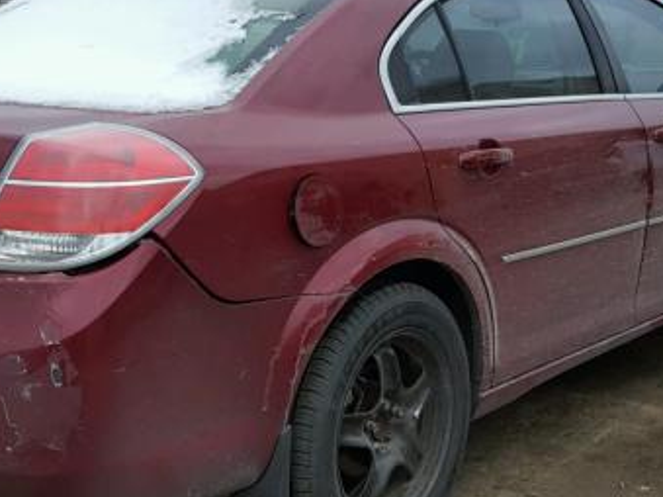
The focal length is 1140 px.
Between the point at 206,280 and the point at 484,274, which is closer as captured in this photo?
the point at 206,280

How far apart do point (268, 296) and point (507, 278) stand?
977 millimetres

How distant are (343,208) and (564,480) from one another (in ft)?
4.59

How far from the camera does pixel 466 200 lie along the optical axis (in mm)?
3097

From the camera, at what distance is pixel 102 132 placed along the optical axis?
241 cm

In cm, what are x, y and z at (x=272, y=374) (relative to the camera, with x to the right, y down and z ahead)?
(-13, 28, 256)

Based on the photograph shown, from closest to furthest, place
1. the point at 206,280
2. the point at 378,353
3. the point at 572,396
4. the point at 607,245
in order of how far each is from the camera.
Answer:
the point at 206,280 → the point at 378,353 → the point at 607,245 → the point at 572,396

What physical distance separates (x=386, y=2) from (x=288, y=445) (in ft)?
3.97

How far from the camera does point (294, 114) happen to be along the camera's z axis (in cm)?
271

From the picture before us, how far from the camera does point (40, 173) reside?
7.65 ft

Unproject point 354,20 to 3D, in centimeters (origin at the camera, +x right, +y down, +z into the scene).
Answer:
(6, -59, 297)

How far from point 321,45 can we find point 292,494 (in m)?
1.10

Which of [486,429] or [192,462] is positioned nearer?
[192,462]

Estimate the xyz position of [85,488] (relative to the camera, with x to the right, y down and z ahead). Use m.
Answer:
(-0.51, 0.49, 2.33)

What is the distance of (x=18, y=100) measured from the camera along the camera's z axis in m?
2.70

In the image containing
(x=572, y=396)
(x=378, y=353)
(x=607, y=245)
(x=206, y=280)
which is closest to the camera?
(x=206, y=280)

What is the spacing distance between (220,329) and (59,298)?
0.37 m

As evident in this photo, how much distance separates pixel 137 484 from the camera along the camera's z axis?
2.39m

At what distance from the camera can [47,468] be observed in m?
2.30

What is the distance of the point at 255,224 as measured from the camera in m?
2.51

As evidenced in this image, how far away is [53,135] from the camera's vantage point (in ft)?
7.80

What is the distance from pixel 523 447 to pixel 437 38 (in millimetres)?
1467

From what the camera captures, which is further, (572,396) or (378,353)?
(572,396)
